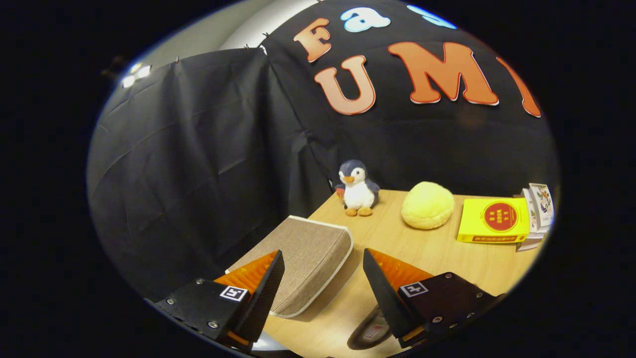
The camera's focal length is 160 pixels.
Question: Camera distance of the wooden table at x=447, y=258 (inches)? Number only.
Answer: 11.4

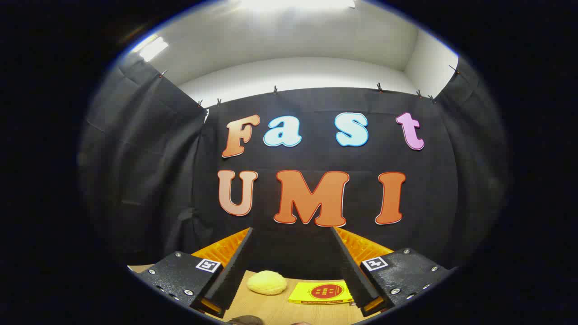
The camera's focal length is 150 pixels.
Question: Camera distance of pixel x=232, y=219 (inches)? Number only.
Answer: 32.5

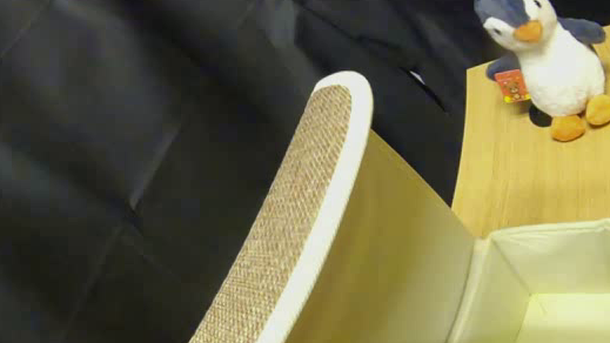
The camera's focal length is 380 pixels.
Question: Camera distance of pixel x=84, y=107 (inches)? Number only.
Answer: 22.9

